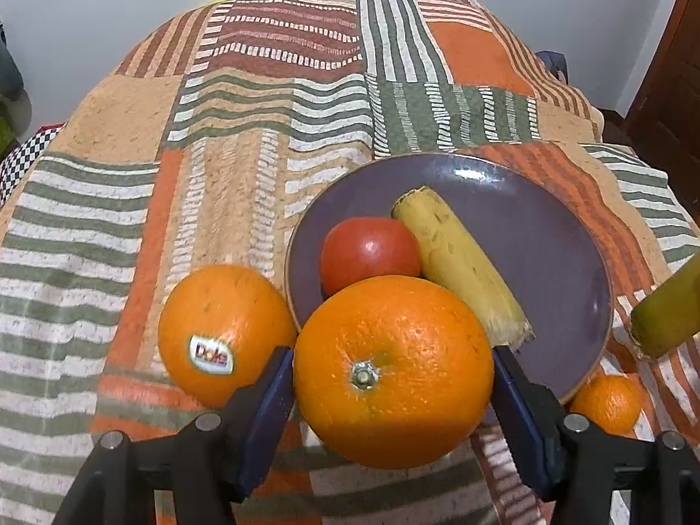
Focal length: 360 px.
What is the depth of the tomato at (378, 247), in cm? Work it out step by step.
True size ≈ 4.9 cm
Edges: (318, 262), (416, 239)
Apparent size = √((416 − 318)² + (262 − 239)²) = 101 px
Depth = focal length × true size ÷ apparent size = 360 × 4.9 ÷ 101 = 17.5 cm
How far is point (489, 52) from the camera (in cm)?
42.7
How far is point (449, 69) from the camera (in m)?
0.38
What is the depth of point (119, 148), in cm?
22.9
